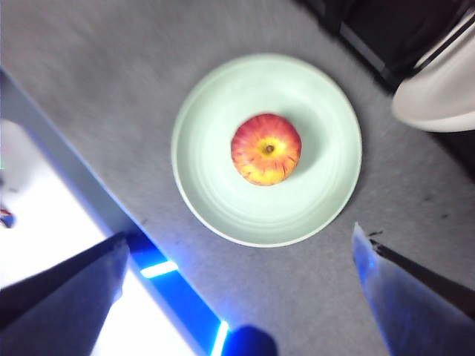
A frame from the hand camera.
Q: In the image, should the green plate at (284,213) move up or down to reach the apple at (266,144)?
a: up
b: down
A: a
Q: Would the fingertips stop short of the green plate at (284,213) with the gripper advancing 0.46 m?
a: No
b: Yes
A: a
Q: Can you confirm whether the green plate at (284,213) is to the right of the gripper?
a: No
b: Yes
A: b
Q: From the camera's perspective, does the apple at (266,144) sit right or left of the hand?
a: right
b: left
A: a
